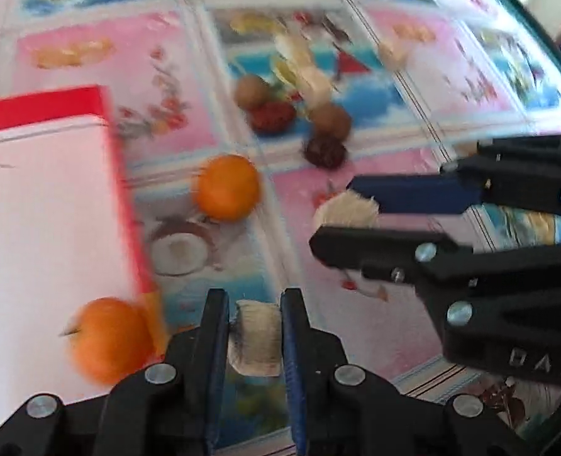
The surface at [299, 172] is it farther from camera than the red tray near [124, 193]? Yes.
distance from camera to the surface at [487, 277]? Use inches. 3.9in.
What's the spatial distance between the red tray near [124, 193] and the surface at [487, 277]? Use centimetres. 14.1cm.
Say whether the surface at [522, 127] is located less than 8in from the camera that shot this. No.
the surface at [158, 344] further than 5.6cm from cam Yes.
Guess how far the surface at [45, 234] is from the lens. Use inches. 6.3in.
